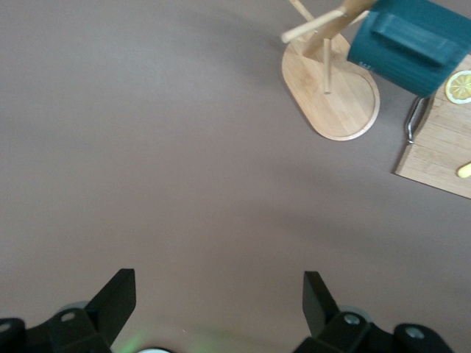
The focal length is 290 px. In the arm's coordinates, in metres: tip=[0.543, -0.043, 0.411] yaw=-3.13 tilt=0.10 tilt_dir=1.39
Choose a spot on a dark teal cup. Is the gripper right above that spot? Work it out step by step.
Dark teal cup: pixel (413, 42)
Where the gripper would land: (236, 172)
Offset right in the picture ≈ 0.173 m
Offset up in the picture ≈ 0.166 m
Picture right, in the arm's axes = (cos(yaw), sin(yaw)) = (cos(-3.13), sin(-3.13)) = (-1.000, -0.012)
Picture up, in the arm's axes = (-sin(yaw), cos(yaw)) = (0.012, -1.000)
Move = offset right * picture right + offset up * picture up = 0.173 * (-1.000, -0.012) + 0.166 * (0.012, -1.000) = (-0.171, -0.168) m
Goal = tip + move = (0.543, -0.043) + (-0.171, -0.168) = (0.372, -0.211) m
Length of the move = sqrt((-0.171)^2 + (-0.168)^2) = 0.240 m
Lined up (within 0.02 m)? 0.240 >= 0.02, so no
